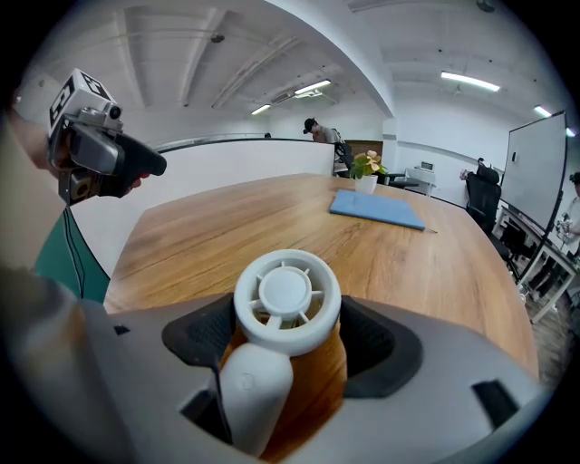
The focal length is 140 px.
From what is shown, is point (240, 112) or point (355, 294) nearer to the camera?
point (355, 294)

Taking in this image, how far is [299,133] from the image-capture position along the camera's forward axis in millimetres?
4970

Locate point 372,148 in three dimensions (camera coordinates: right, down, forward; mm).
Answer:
(2581, -2587, 3606)

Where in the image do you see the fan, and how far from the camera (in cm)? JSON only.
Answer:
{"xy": [286, 292], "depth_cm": 7.7}

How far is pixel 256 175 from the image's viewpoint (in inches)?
29.68

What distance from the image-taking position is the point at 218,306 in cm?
6.5

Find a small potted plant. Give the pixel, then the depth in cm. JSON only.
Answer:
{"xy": [366, 166], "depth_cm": 38.1}

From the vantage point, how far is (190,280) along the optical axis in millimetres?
141

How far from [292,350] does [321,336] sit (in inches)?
0.66

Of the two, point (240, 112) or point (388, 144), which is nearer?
point (388, 144)

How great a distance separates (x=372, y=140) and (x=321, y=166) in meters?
3.998

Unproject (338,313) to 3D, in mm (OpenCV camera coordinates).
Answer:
(27, 48, 69)

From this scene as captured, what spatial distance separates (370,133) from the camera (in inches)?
135.62

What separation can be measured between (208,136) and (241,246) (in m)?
6.370

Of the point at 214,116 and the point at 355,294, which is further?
the point at 214,116

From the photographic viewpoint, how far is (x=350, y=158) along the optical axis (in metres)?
1.180

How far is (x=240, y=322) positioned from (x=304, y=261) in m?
0.054

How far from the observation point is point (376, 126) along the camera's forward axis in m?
3.215

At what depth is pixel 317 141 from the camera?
100.2 cm
